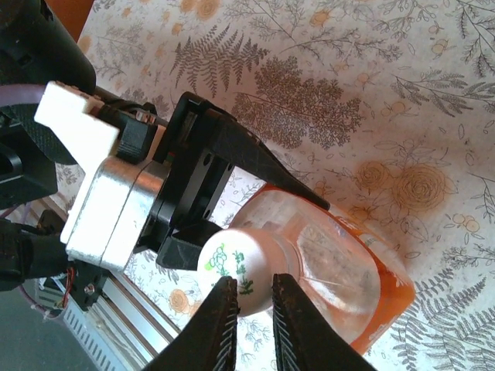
Prompt: To push the bottle at pixel (353, 277) closer to the white cap at pixel (250, 255), which way in the camera image should the gripper shove it, right or left?
Response: left

Prompt: If someone who confuses left with right were asked to point at the object on the right here, which would they point at, the bottle at pixel (353, 277) or the white cap at pixel (250, 255)?
Response: the white cap

